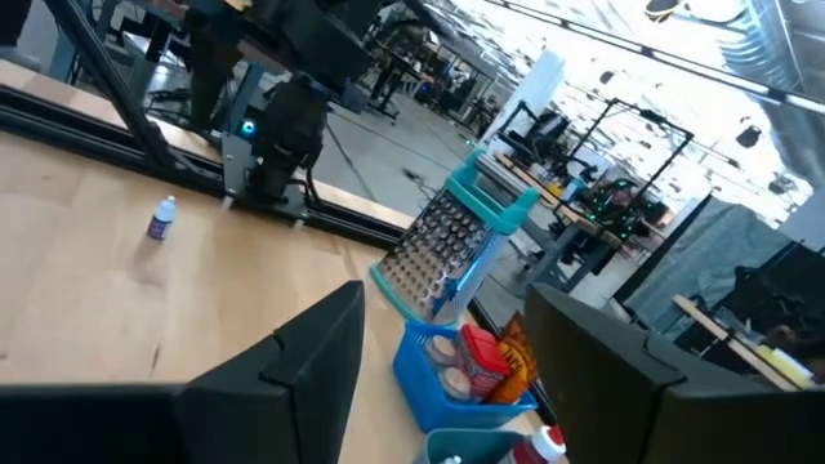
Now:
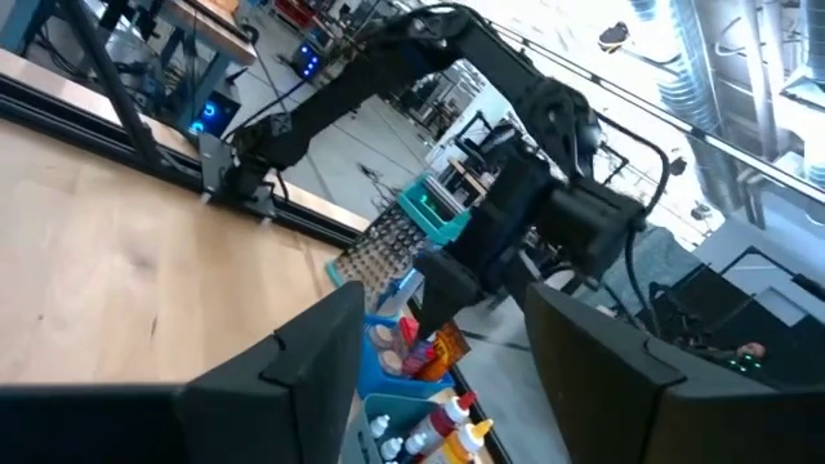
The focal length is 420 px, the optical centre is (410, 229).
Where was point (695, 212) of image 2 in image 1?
[774, 185]
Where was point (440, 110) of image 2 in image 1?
[480, 107]
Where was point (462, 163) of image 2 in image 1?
[508, 156]
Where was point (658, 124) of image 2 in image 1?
[724, 91]
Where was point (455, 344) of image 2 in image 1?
[531, 354]
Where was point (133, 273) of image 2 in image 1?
[136, 292]
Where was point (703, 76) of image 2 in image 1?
[775, 31]
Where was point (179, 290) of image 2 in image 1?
[192, 309]
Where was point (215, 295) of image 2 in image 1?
[237, 313]
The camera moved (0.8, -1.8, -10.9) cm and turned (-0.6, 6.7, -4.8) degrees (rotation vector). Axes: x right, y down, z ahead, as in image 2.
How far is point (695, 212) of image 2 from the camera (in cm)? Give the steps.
Match in image 1: (774, 185)
Lens distortion: small
Without the rotation = (774, 185) rotated by (0.6, -6.7, 4.8) degrees = (698, 211)
Shift in x = 698 − 695 = 3 px, too small to triangulate
Depth ≈ 414.0 cm
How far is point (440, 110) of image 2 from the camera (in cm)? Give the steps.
Match in image 1: (480, 107)
Lens distortion: small
Without the rotation = (480, 107) rotated by (0.6, -6.7, 4.8) degrees = (440, 108)
Shift in y = 108 − 110 = -2 px, too small to triangulate
Depth ≈ 524.4 cm
